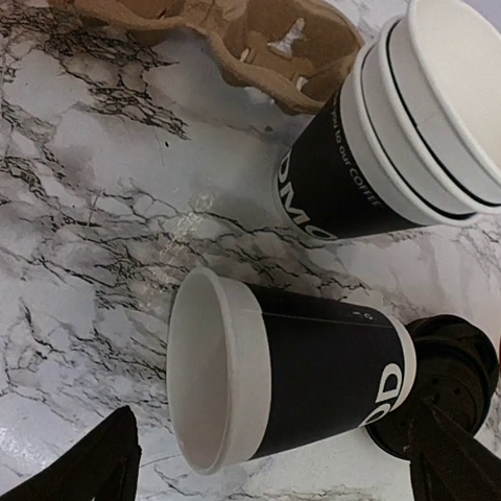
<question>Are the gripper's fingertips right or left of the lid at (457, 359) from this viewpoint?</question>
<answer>Left</answer>
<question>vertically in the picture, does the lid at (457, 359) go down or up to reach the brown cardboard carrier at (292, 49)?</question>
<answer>Up</answer>
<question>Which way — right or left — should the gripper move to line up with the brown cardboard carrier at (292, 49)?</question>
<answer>Right</answer>
